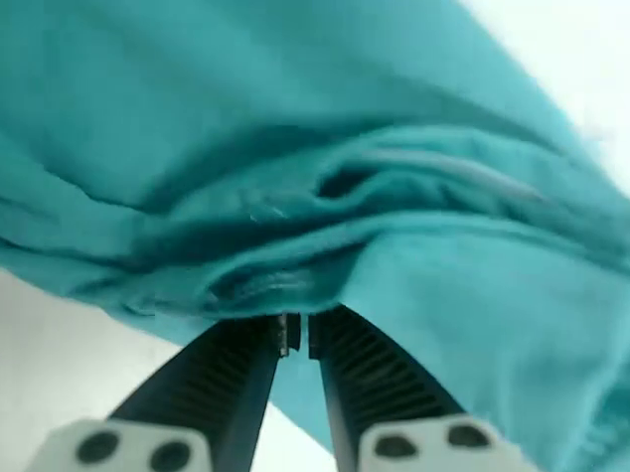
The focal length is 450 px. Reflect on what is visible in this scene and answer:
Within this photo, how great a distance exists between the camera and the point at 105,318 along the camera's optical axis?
0.475 feet

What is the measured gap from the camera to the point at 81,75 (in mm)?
117

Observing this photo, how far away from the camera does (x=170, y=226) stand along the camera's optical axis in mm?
128

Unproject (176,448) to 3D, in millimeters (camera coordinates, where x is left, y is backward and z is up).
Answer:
(22, -73, -34)

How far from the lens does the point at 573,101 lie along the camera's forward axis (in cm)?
12.0

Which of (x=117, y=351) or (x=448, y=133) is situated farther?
(x=117, y=351)

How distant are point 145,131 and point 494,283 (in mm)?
109

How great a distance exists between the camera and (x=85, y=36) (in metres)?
0.113

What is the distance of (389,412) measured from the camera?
8.4 cm

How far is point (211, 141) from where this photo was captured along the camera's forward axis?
122 mm

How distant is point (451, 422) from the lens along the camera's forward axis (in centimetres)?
7.8

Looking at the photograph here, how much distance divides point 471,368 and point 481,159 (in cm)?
6.7

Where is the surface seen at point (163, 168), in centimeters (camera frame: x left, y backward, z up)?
(4.1, -12.4, 1.9)

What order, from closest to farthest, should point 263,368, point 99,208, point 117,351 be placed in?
point 263,368 → point 99,208 → point 117,351

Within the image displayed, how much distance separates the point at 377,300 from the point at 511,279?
41 millimetres

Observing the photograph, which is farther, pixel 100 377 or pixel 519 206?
pixel 100 377

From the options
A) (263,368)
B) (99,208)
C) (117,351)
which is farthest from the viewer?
(117,351)

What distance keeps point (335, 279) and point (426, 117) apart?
5.2 cm

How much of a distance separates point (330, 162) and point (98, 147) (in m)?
0.062

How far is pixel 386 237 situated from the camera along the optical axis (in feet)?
0.423

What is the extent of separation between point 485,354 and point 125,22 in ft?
0.454

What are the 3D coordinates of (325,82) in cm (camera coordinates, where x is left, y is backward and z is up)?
(-0.3, -11.8, 4.0)

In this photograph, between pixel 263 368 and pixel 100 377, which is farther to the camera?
pixel 100 377
